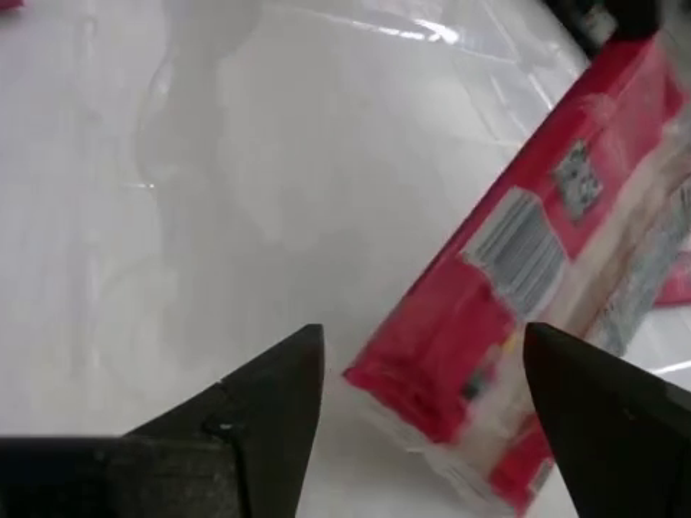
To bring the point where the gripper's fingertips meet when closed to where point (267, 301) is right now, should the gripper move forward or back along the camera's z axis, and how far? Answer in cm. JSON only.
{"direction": "forward", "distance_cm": 6.9}

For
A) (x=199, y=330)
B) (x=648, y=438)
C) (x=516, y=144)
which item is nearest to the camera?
(x=648, y=438)

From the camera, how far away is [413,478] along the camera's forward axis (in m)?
0.157

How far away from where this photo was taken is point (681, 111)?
16.1 centimetres

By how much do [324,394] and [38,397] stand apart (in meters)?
0.083

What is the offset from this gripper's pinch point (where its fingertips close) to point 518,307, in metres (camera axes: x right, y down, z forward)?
(0.032, -0.006, 0.023)

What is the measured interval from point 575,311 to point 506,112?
0.784 ft

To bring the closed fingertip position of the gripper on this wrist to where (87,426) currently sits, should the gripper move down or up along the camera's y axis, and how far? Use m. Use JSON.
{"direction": "down", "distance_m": 0.027}

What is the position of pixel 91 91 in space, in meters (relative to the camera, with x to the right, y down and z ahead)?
(-0.105, -0.070, 0.200)

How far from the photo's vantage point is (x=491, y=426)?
133mm

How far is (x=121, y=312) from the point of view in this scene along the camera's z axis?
0.507 ft

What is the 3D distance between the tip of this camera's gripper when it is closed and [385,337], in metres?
0.017

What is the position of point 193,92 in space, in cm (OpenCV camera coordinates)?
(-7.1, -7.8, 22.4)

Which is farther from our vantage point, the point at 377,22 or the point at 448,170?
the point at 377,22

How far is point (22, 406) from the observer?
131 mm

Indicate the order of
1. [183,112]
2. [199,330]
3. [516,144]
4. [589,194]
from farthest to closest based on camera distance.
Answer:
[516,144] → [183,112] → [199,330] → [589,194]

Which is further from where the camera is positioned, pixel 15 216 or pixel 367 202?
pixel 367 202

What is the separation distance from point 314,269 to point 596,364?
0.426 ft

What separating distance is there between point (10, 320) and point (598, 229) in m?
0.181

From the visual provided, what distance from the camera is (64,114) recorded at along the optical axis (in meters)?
0.189

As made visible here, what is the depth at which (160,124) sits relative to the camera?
0.205 metres

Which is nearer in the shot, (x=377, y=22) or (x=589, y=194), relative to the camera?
(x=589, y=194)

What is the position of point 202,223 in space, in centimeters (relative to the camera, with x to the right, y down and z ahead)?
(-5.5, -1.4, 18.5)

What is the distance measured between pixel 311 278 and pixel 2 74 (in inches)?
5.60

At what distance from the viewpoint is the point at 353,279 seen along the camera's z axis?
0.652 feet

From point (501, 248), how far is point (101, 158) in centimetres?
15.2

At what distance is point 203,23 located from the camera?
0.840ft
